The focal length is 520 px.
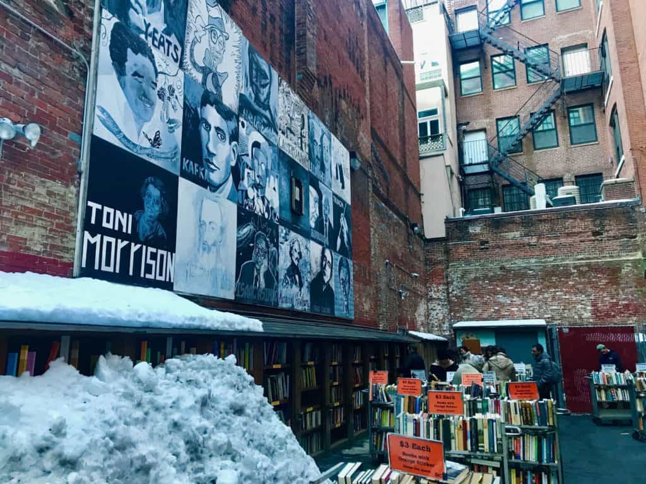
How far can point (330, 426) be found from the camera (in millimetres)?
9938

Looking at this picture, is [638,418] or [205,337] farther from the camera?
[638,418]

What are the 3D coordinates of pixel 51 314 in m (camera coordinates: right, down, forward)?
(-2.01, 0.54, 3.81)

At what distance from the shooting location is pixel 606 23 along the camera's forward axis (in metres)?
22.9

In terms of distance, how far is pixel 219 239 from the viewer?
762 cm

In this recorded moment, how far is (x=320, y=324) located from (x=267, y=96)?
4.44 meters

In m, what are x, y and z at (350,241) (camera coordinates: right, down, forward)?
(0.70, -0.02, 13.23)

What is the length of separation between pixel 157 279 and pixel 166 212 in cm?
90

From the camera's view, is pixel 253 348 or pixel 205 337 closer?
pixel 205 337

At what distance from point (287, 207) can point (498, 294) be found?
1382 cm

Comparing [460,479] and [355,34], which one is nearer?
[460,479]

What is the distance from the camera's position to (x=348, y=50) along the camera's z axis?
14.7m

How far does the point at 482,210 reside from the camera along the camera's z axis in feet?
78.1

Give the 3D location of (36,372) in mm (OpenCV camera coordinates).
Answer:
(-2495, 1139, 4492)

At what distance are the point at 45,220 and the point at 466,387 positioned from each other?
6807 mm

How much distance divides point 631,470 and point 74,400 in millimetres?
8438

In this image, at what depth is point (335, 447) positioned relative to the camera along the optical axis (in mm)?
9898

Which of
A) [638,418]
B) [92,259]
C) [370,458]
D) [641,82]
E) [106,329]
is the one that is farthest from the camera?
[641,82]

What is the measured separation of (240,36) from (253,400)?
637 centimetres

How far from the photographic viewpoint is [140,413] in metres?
3.95

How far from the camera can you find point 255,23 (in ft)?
31.3

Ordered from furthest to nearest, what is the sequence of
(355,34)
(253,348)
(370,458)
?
(355,34), (370,458), (253,348)

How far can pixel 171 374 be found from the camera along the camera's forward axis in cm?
469
